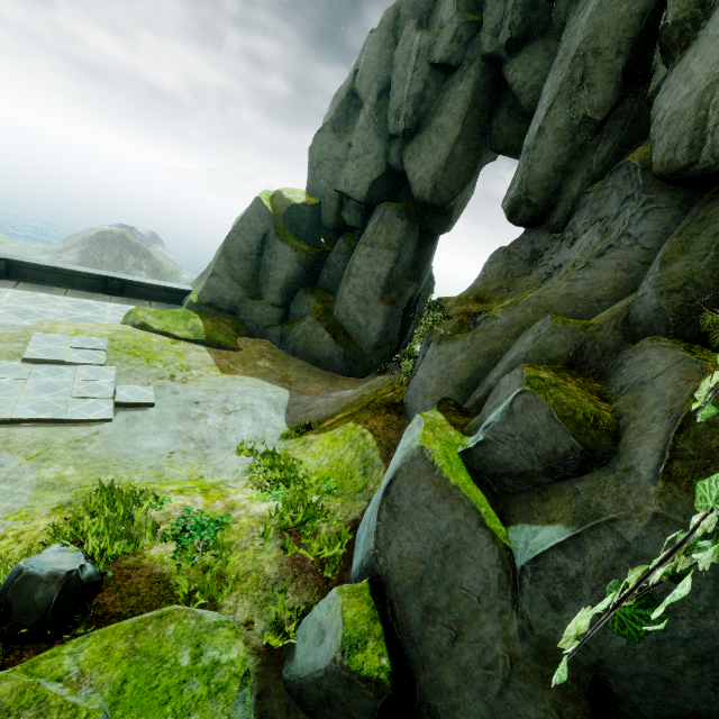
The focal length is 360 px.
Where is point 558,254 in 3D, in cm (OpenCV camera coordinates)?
(414, -218, 746)

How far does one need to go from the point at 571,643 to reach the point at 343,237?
16.2 metres

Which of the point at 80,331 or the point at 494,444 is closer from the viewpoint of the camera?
the point at 494,444

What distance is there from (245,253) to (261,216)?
170 cm

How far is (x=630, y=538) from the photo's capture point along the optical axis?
2.65 meters

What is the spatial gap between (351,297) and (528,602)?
12.3 meters

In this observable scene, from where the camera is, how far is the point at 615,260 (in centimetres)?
561

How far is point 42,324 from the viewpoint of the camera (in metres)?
10.7

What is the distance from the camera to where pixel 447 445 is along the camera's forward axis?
417 cm

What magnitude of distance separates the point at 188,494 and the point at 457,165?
1244 centimetres

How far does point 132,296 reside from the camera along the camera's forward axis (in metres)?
16.3

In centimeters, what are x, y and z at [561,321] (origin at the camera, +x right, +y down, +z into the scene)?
(271, -51, 483)

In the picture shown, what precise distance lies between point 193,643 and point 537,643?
313 centimetres

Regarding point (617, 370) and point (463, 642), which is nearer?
point (463, 642)

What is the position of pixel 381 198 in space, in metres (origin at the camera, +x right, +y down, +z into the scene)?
(0.89, -6.54, 14.59)

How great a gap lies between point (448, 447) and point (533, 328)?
2572mm

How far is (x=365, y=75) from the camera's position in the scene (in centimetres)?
1370

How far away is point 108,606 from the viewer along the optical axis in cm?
382

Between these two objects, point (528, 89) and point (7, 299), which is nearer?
point (528, 89)

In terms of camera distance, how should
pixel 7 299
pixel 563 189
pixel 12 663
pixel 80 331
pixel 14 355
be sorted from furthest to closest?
pixel 7 299
pixel 80 331
pixel 14 355
pixel 563 189
pixel 12 663

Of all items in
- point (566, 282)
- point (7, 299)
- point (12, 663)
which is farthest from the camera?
point (7, 299)

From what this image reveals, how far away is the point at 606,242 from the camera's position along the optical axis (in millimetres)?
5883

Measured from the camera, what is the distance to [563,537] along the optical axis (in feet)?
9.64
